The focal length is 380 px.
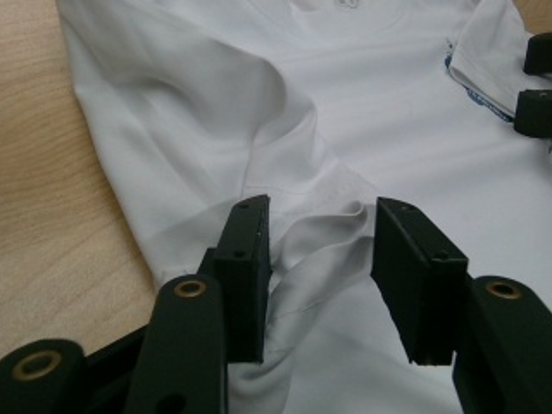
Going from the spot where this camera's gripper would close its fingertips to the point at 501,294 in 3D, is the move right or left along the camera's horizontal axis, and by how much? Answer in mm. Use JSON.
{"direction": "right", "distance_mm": 26}

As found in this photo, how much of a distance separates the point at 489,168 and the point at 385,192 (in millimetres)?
71

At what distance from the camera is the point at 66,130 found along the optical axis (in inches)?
4.32

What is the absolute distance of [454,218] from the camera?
147mm

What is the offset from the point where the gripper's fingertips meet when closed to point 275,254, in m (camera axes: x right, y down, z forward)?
(-0.014, 0.005, -0.016)

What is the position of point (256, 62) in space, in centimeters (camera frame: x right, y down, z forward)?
(-0.6, -4.5, 11.8)

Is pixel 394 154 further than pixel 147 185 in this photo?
Yes

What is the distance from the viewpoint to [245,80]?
0.116m

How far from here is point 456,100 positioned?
0.188 meters

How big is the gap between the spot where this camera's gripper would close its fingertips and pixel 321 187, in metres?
0.014

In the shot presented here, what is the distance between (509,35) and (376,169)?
189 mm

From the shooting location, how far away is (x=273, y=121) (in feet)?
0.395

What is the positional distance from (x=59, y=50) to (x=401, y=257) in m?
0.117

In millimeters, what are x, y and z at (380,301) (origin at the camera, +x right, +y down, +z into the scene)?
(29, 26, 102)

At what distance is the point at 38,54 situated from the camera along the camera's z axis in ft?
0.388

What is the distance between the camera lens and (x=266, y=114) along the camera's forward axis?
0.120 m

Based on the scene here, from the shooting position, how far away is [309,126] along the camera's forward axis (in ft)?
0.414

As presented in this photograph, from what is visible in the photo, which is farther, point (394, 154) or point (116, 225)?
point (394, 154)

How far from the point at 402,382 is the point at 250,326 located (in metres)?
0.050

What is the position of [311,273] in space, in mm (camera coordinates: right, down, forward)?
(9, 17, 96)

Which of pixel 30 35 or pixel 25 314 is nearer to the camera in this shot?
pixel 25 314

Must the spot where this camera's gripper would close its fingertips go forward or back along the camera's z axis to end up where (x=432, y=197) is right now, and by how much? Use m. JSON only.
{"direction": "forward", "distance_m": 0.034}

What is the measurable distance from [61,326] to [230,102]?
74 millimetres

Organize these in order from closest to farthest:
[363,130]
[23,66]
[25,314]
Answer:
1. [25,314]
2. [23,66]
3. [363,130]

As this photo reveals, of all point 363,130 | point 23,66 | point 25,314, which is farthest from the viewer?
point 363,130

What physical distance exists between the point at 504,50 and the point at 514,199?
0.123 m

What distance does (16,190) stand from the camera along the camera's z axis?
0.097 meters
